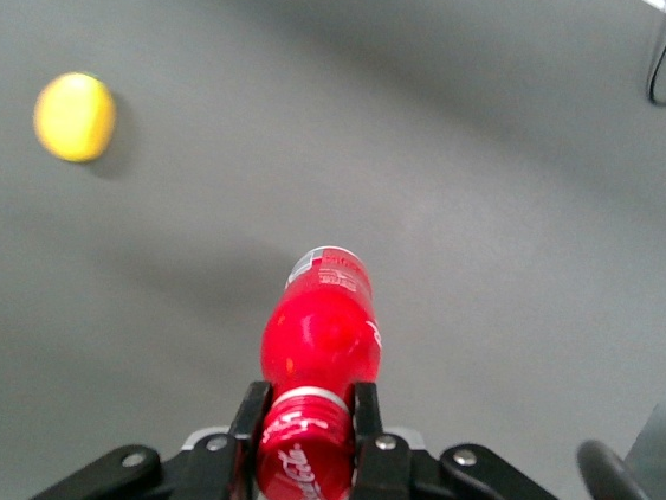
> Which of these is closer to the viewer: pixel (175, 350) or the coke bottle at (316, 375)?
That would be the coke bottle at (316, 375).
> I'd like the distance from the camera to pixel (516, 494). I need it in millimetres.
Looks like 88 millimetres.
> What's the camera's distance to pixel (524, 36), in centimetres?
46.3 centimetres.
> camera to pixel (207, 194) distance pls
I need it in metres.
I'd say 0.481 metres.
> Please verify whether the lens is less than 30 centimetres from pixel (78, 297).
nope
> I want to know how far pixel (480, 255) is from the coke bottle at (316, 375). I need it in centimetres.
Best guess: 37.8 centimetres.
